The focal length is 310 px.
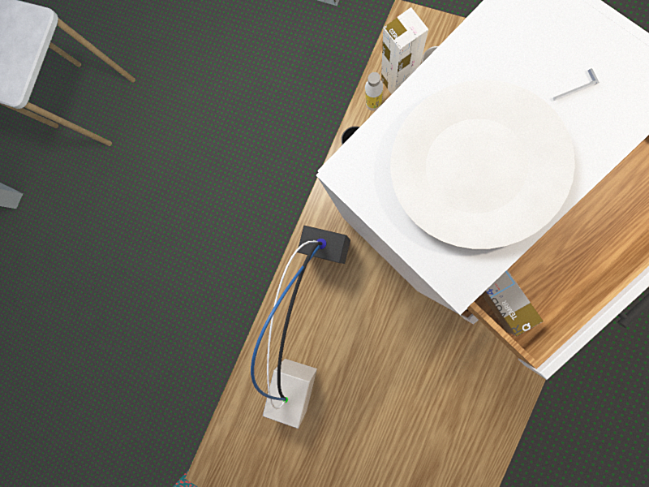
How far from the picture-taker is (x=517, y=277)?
48.6cm

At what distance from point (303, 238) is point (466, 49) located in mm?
477

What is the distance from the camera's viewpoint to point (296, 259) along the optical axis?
0.89 m

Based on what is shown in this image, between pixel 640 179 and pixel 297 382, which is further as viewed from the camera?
pixel 297 382

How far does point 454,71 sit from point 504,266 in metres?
0.29

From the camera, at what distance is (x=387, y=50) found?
746mm

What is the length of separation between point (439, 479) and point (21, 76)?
207.7cm

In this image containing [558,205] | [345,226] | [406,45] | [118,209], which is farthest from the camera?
[118,209]

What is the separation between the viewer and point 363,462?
824 mm

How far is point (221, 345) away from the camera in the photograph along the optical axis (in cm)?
155.0

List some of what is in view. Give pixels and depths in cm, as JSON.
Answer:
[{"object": "box", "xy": [401, 49], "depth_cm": 68.9}, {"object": "hex key", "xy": [580, 88], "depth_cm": 41.5}, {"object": "bottle", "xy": [374, 92], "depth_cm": 80.0}]

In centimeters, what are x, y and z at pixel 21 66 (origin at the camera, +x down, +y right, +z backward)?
(-73.4, -126.0, -129.4)

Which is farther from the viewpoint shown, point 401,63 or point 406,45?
point 401,63

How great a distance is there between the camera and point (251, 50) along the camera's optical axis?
164.5cm

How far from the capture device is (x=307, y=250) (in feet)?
2.45

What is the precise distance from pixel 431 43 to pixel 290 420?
3.530 feet

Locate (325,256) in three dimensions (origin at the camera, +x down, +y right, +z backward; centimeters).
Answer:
(3.0, 0.3, -73.8)

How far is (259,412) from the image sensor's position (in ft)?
2.88
